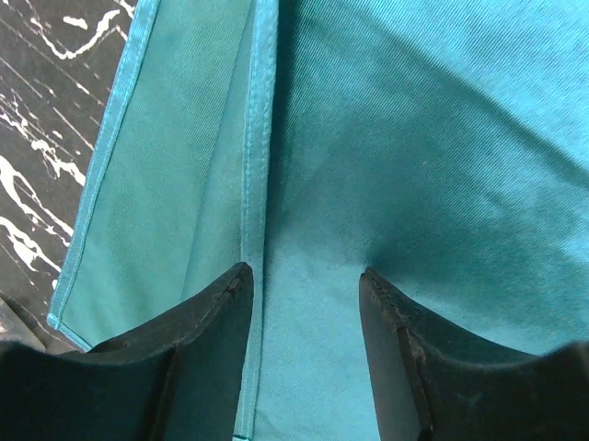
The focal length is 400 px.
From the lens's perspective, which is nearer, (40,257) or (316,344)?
(316,344)

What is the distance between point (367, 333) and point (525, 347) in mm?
62

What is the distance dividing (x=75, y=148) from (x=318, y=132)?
115 millimetres

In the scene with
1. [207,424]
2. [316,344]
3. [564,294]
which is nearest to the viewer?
[207,424]

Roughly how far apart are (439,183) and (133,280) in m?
0.156

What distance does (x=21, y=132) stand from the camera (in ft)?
0.620

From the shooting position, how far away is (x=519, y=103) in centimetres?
10.7

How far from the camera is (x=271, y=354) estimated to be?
0.189 m

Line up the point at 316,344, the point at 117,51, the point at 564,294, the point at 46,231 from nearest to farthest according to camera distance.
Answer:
the point at 564,294
the point at 117,51
the point at 316,344
the point at 46,231

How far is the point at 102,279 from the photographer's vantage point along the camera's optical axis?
0.213 metres

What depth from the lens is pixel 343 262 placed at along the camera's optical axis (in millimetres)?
152

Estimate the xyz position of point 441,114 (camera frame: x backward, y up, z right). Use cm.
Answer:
(-11.6, 3.2, 4.4)

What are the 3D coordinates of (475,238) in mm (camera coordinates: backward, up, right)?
(-128, -6, 60)

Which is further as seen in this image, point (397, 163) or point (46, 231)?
point (46, 231)

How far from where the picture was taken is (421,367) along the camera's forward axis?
0.066 meters

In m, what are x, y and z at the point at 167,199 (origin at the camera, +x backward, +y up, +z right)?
(-0.172, 0.009, -0.054)

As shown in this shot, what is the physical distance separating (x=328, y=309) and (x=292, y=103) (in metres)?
0.084

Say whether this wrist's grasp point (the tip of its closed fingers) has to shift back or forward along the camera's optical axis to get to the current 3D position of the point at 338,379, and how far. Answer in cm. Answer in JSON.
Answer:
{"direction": "forward", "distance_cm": 3.1}

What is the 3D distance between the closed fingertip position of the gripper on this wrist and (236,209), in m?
0.036

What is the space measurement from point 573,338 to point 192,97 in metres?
0.158

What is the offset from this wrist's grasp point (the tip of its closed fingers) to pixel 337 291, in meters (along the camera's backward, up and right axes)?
(-0.010, -0.009, 0.014)

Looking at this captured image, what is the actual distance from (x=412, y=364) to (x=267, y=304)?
0.110 meters

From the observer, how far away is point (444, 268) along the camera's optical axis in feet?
0.450

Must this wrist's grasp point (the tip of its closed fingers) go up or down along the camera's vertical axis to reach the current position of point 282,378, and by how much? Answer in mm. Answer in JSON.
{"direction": "down", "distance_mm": 59}

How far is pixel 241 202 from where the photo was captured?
154 mm

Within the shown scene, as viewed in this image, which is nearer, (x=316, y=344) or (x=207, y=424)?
(x=207, y=424)

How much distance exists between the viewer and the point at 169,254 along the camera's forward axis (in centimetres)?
18.6
